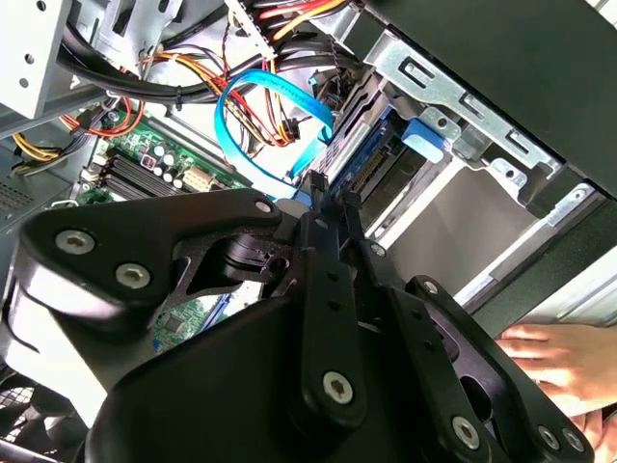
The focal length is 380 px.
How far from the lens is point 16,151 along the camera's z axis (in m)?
0.327

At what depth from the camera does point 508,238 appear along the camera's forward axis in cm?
16.8

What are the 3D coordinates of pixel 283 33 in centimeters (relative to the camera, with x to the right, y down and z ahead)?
(-0.7, -6.3, 12.1)

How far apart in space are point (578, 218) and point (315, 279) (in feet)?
0.386

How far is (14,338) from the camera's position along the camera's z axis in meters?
0.074

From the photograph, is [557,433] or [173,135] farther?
[173,135]

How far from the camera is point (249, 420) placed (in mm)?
60

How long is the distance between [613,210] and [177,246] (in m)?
0.153

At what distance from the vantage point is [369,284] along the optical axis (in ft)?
0.362

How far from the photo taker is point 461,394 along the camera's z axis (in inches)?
2.91

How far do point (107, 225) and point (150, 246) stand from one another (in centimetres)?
1.0

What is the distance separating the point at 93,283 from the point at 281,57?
19.0 cm

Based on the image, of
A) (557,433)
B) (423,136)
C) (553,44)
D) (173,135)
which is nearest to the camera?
(557,433)

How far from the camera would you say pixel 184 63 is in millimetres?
230

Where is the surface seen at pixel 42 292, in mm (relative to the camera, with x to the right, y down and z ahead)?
(-46, 11, 66)

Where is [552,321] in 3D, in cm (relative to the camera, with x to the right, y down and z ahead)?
(25.0, 9.4, 38.4)

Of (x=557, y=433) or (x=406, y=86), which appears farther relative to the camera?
(x=406, y=86)

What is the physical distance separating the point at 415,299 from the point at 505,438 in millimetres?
36

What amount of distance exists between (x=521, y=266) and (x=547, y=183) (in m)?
0.036

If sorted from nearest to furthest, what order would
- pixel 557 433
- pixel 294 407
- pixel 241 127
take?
pixel 294 407 < pixel 557 433 < pixel 241 127

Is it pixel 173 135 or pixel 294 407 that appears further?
pixel 173 135

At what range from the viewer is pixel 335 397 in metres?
0.062

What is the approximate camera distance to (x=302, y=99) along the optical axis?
0.189 m
